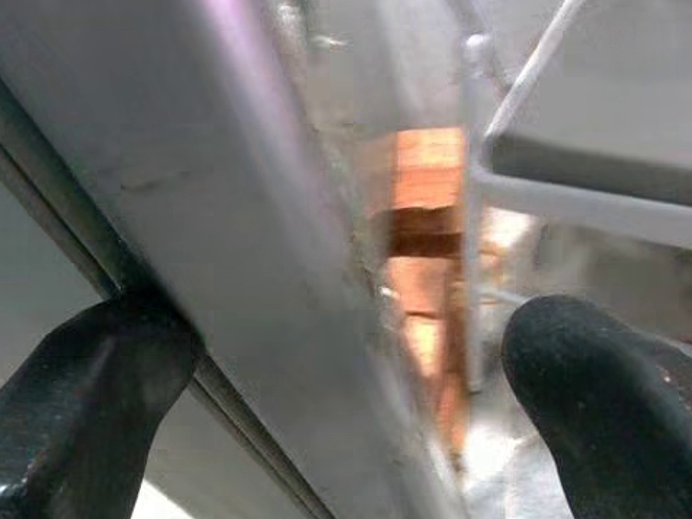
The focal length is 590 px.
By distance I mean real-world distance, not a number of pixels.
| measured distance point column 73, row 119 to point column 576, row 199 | 0.539 meters |
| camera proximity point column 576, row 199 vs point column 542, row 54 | point column 576, row 199 |
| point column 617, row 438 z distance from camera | 0.073 meters |
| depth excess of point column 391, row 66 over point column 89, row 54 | 0.861 meters |
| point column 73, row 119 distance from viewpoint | 0.066 meters |
